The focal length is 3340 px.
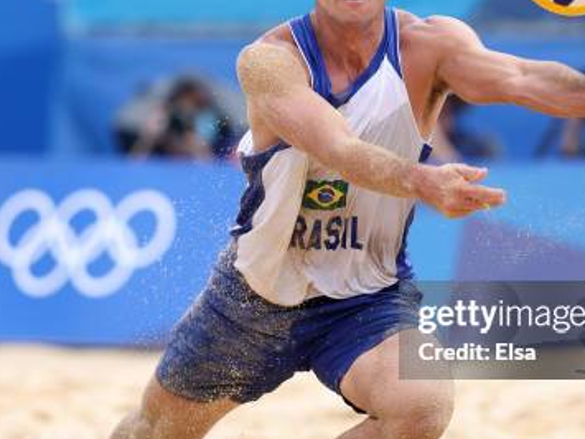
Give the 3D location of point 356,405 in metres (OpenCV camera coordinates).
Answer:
(0.19, 0.56, 10.05)

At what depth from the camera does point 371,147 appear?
9.02m

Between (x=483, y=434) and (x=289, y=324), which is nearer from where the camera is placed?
(x=289, y=324)

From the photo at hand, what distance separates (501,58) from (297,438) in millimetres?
4672

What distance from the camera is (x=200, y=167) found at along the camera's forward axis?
17877 millimetres

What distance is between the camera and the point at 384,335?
9.97 m

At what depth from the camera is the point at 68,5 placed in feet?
73.7

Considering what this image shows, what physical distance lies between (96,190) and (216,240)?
7.00m

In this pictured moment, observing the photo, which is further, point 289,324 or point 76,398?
point 76,398

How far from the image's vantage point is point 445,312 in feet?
34.5

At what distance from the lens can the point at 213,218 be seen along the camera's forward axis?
11.4 metres

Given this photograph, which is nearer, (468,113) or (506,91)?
(506,91)

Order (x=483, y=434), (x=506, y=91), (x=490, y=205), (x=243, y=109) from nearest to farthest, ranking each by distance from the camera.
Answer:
1. (x=490, y=205)
2. (x=506, y=91)
3. (x=483, y=434)
4. (x=243, y=109)

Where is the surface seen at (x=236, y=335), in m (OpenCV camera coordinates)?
(-0.17, 0.35, 10.15)

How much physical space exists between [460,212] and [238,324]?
1.80 meters

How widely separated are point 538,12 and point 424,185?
1294cm

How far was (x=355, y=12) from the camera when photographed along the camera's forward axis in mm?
9741

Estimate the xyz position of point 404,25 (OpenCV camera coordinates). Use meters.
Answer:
(0.34, -0.59, 10.14)

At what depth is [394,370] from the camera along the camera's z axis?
9.84 metres

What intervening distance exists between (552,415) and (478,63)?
567cm

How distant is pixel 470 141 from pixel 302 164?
10.3 metres

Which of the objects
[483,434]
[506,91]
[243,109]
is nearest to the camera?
[506,91]

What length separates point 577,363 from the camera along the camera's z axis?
33.4 feet
